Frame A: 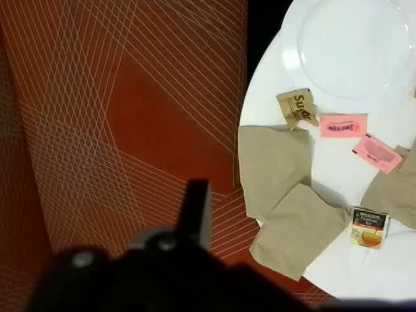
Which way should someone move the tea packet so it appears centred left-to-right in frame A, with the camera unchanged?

left

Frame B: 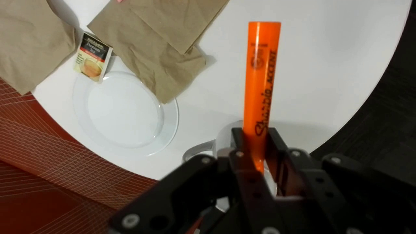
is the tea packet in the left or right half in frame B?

left

